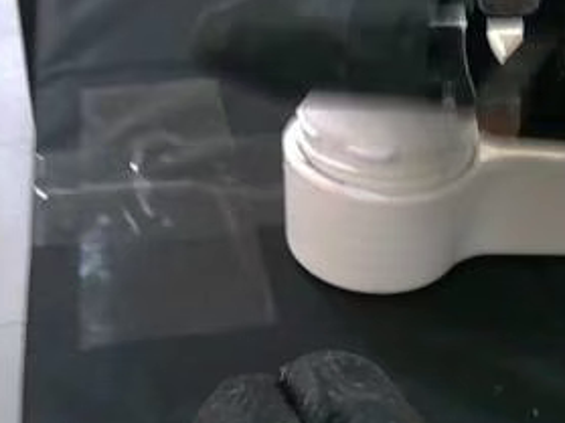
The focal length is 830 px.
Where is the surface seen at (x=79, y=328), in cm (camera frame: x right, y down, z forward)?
(-5.9, 3.4, 23.2)

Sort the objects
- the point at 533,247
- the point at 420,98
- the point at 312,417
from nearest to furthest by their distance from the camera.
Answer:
the point at 312,417 → the point at 420,98 → the point at 533,247

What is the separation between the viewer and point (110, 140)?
0.32 meters

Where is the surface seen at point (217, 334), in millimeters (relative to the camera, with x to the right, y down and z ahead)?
(-19, 36, 236)

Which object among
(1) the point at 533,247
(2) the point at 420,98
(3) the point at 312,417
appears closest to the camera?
(3) the point at 312,417

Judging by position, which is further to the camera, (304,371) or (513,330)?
(513,330)

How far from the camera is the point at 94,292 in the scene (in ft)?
0.81

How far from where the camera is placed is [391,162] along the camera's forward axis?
0.21m

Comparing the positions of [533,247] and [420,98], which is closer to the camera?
[420,98]

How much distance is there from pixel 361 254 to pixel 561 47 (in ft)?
0.28

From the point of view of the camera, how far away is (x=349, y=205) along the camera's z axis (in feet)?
0.75

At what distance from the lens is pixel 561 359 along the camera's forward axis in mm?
231

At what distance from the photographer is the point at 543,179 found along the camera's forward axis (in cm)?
23.2

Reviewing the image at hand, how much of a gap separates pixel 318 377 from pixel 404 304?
0.536ft

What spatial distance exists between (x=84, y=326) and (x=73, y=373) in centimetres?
1.8

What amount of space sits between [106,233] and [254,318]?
0.06 m

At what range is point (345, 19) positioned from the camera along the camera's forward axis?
0.18 metres

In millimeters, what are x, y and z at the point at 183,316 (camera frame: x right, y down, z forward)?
(-30, 32, 241)

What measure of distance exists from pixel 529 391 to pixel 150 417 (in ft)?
0.34

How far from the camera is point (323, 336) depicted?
0.770ft

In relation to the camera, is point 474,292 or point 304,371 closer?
point 304,371

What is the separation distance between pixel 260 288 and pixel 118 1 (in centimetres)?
21.4

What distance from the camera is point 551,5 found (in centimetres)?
17.1
